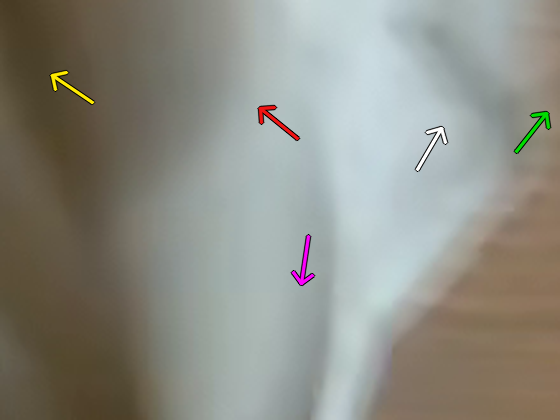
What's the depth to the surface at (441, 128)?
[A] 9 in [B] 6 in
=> [A]
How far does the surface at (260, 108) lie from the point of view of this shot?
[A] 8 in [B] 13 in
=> [A]
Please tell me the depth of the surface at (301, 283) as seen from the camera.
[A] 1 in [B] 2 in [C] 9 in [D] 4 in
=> [C]
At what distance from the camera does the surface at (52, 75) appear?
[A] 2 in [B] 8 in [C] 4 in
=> [B]
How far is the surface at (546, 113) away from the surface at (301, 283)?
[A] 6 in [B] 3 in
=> [B]
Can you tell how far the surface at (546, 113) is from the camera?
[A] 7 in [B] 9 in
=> [B]
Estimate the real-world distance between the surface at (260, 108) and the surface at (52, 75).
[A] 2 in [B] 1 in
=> [A]
